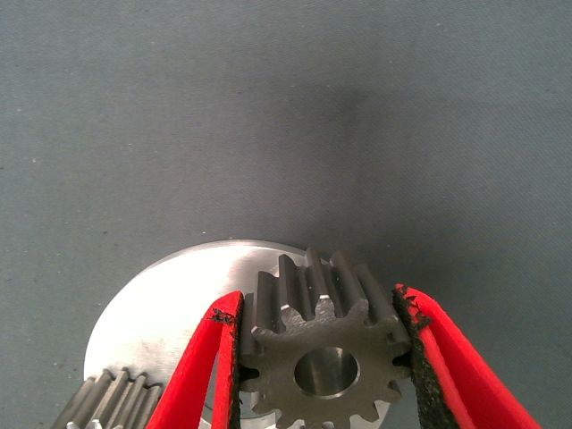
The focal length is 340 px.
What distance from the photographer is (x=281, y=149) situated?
13.6cm

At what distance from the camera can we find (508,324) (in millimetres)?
162

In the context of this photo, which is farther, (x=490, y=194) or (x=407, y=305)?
(x=490, y=194)

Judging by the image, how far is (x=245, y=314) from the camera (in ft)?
0.29

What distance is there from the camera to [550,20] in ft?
0.43

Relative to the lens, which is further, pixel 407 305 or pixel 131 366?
pixel 131 366

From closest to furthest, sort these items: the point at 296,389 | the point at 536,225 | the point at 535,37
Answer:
1. the point at 296,389
2. the point at 535,37
3. the point at 536,225

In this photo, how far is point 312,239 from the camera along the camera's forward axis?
0.15 m

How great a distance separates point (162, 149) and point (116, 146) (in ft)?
0.06

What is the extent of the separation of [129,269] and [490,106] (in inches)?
6.38

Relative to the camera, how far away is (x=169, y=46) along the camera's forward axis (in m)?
0.12

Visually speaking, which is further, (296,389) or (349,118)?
(349,118)

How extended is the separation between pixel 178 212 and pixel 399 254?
0.10m

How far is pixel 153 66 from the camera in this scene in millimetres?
125

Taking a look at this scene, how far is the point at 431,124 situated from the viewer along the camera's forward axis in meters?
0.14

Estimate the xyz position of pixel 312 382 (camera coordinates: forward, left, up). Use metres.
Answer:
(0.084, -0.005, -0.043)

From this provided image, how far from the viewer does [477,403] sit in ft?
0.21

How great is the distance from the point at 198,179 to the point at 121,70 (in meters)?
0.05

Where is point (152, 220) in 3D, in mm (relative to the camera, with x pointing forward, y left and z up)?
(139, 57, -4)

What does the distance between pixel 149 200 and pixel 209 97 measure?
47 millimetres

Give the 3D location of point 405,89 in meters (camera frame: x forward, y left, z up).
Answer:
(0.132, -0.044, 0.047)

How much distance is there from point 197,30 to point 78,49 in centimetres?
4.4

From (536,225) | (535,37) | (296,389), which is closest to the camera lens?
(296,389)
